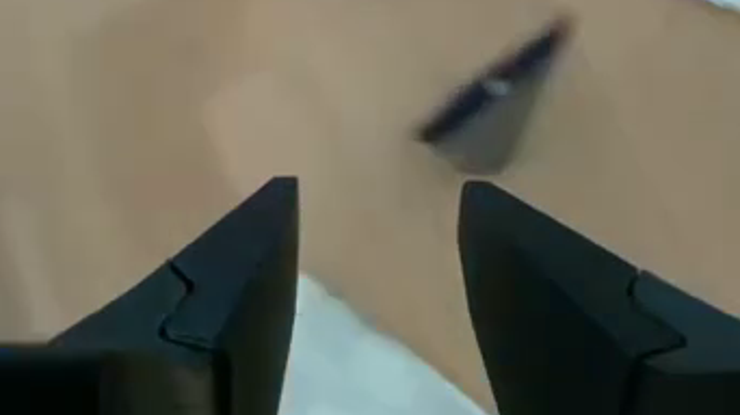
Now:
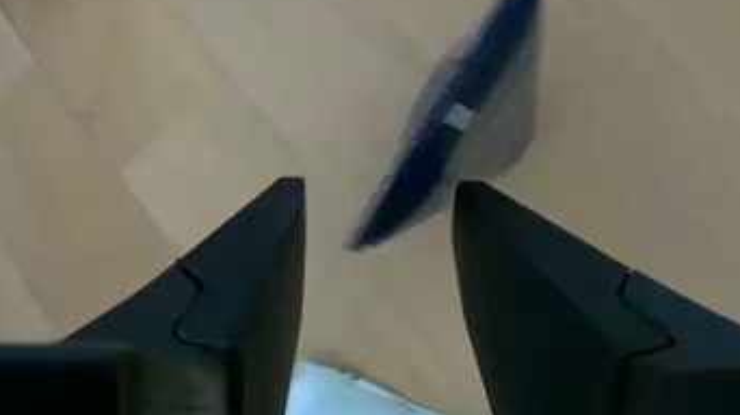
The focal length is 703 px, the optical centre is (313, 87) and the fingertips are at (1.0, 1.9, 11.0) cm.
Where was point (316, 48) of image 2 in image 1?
[376, 51]
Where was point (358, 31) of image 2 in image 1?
[409, 47]
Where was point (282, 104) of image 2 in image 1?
[339, 84]
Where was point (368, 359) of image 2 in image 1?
[348, 289]
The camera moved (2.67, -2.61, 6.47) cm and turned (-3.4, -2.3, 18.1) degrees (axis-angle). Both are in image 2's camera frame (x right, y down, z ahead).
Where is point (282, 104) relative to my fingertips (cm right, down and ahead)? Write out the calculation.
Same point in image 1: (339, 84)
Lens distortion: small
With the camera's turn undone = (339, 84) rotated by (3.4, 2.3, -18.1) degrees = (358, 30)
Parallax in x = 358 - 282 = 76 px
Pixels from centre = 358 - 313 = 45 px
Depth = (focal length * move right - pixels from centre * move ahead) / parallax = (703 * 2.67 - 45 * 6.47) / 76 = (1877.01 - 291.15) / 76 = 1585.86 / 76 = 20.9 cm
Right of the camera = (x - centre x) * depth / focal length = (282 - 313) * 20.9 / 703 = -0.9 cm
Down from the camera = (y - centre y) * depth / focal length = (104 - 87) * 20.9 / 703 = 0.5 cm
Offset = (right, down, depth) - fingertips = (-0.9, 0.5, 20.9) - (1.0, 1.9, 11.0) = (-1.9, -1.4, 9.9) cm
Between the fingers? no
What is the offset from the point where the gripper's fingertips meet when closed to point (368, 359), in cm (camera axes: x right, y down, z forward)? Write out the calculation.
Same point in image 1: (348, 289)
Lens distortion: small
With the camera's turn undone = (348, 289) rotated by (3.4, 2.3, -18.1) degrees = (429, 221)
Parallax in y = 221 - 359 = -138 px
Pixels from centre = 221 - 87 = 134 px
Depth = (focal length * move down - pixels from centre * move ahead) / parallax = (703 * (-2.61) - 134 * 6.47) / (-138) = (-1834.83 - 866.98) / (-138) = -2701.81 / (-138) = 19.6 cm
Right of the camera = (x - centre x) * depth / focal length = (368 - 313) * 19.6 / 703 = 1.5 cm
Down from the camera = (y - centre y) * depth / focal length = (359 - 87) * 19.6 / 703 = 7.6 cm
Offset = (right, down, depth) - fingertips = (1.5, 7.6, 19.6) - (1.0, 1.9, 11.0) = (0.5, 5.7, 8.6) cm
Between the fingers? no
